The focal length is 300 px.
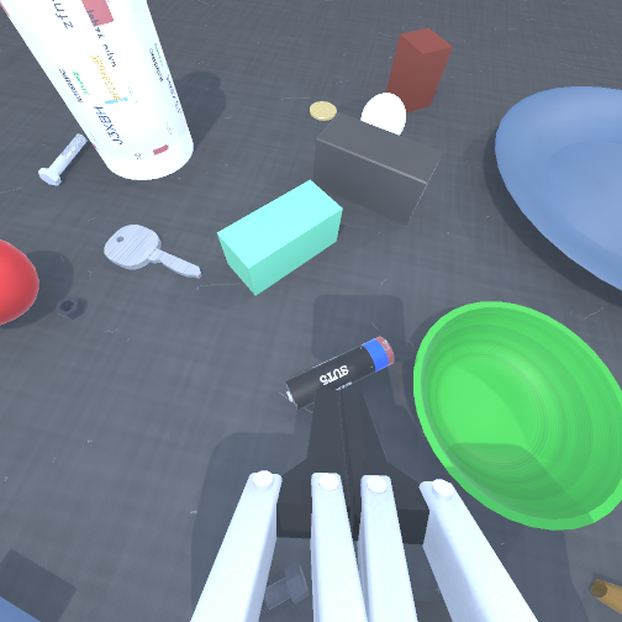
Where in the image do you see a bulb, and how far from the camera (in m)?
[385,112], 0.192 m

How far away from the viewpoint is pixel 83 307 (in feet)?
0.50

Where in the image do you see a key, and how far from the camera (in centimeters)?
(143, 251), 16.5 centimeters

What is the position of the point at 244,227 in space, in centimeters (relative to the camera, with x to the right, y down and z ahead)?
(-3.2, -4.1, 14.7)

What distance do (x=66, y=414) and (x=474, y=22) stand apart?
46.9 centimetres

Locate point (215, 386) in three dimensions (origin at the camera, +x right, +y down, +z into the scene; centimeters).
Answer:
(-4.5, 3.6, 13.9)

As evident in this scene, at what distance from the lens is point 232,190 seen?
0.633ft

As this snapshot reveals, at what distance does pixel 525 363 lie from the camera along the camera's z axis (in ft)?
0.47

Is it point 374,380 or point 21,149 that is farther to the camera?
point 21,149

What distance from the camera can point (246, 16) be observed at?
0.952 feet

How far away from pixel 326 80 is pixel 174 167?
5.94 inches

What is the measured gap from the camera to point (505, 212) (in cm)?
19.5

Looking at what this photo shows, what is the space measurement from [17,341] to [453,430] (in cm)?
20.9

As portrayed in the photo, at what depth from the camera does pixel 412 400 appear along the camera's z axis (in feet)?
0.46

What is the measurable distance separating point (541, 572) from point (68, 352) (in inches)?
8.77

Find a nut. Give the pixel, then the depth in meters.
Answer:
[67, 304], 0.151 meters

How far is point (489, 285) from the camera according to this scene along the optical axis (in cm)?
17.0

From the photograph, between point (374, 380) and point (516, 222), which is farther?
point (516, 222)

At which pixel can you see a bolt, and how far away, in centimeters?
[286,589], 10.3 centimeters

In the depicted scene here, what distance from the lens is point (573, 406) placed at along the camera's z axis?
0.13m

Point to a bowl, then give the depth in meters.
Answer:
[525, 415], 0.136 meters

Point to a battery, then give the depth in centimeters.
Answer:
[340,372], 13.0 centimeters

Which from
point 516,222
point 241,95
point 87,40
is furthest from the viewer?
point 241,95
